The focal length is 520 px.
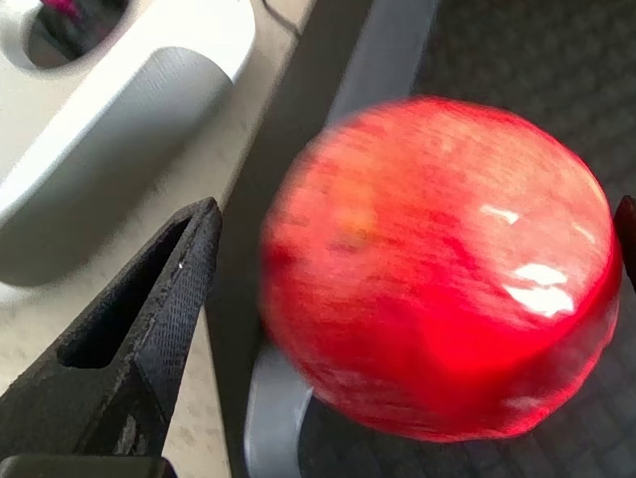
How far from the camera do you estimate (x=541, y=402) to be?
9.8cm

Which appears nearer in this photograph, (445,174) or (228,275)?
(445,174)

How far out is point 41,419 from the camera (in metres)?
0.071

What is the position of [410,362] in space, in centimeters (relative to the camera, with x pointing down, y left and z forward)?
(2.3, -1.8, 9.6)

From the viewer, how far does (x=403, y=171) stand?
10.1 cm

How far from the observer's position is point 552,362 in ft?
0.309

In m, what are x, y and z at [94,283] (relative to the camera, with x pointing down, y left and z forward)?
(0.018, 0.088, 0.217)

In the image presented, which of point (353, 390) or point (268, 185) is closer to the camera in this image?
point (353, 390)

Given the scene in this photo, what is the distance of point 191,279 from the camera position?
0.339ft

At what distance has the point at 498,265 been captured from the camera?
0.301 feet

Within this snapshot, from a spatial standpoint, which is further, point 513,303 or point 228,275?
point 228,275

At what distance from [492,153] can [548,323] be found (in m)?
0.034

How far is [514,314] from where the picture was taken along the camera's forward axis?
91mm

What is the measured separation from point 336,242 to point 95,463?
55 mm

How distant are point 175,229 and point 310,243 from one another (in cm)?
2.7

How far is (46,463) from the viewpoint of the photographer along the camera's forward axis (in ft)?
0.213

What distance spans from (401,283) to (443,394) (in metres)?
0.023

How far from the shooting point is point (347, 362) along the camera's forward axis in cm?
10.2

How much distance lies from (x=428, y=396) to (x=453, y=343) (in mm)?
13

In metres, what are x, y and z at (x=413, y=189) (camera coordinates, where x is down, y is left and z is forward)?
(-0.010, -0.019, 0.099)

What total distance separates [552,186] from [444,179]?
0.022 meters
